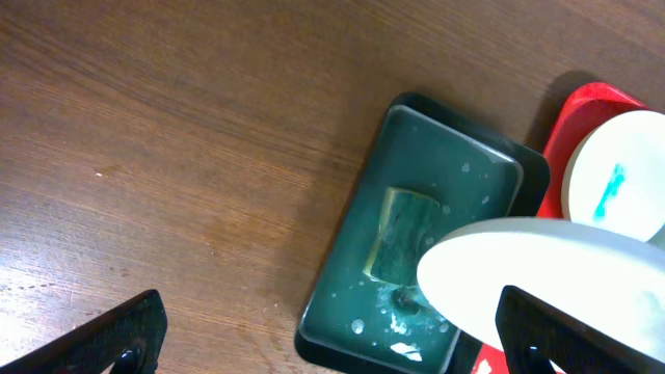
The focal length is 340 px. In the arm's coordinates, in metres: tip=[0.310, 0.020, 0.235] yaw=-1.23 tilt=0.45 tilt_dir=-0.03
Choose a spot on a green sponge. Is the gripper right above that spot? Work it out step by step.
Green sponge: pixel (400, 234)
Going straight down, the gripper lands at: (290, 212)
Error right in the image ≈ 0.112 m
Error up in the image ≈ -0.023 m
Image right, in the arm's axes = (cos(yaw), sin(yaw)) = (cos(-1.23), sin(-1.23)) = (0.334, -0.942)
Image up, in the arm's axes = (-sin(yaw), cos(yaw)) = (0.942, 0.334)
Move = error right × image right + error up × image up = 0.112 × (0.334, -0.942) + (-0.023) × (0.942, 0.334) = (0.016, -0.113) m
Target = tip + move = (0.310, 0.020) + (0.016, -0.113) = (0.326, -0.093) m
Length of the move = √(0.016² + (-0.113)²) = 0.114 m
Lined up (within 0.02 m)? 0.114 ≥ 0.02, so no
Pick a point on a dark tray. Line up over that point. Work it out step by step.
Dark tray: pixel (417, 187)
Going straight down, the gripper lands at: (290, 212)
Error right in the image ≈ 0.133 m
Error up in the image ≈ 0.025 m
Image right, in the arm's axes = (cos(yaw), sin(yaw)) = (cos(-1.23), sin(-1.23)) = (0.334, -0.942)
Image up, in the arm's axes = (-sin(yaw), cos(yaw)) = (0.942, 0.334)
Move = error right × image right + error up × image up = 0.133 × (0.334, -0.942) + 0.025 × (0.942, 0.334) = (0.068, -0.117) m
Target = tip + move = (0.310, 0.020) + (0.068, -0.117) = (0.378, -0.097) m
Length of the move = √(0.068² + (-0.117)²) = 0.135 m
Already lined up (within 0.02 m)? 0.135 ≥ 0.02, so no
